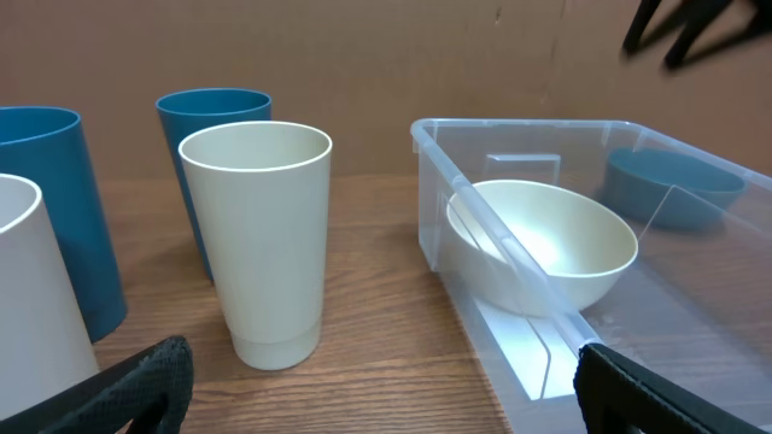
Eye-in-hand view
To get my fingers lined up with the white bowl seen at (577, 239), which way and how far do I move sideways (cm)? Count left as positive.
-19.5
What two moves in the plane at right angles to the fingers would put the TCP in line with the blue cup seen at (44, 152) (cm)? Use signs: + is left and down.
[+20.5, -0.6]
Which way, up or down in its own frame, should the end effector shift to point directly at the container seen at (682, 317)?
down
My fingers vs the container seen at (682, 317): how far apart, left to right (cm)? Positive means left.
-27.8
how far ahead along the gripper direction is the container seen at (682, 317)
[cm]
21.7
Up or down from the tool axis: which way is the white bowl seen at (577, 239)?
down
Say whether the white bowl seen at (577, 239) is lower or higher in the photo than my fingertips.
higher
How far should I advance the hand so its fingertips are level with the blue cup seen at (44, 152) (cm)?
15.4
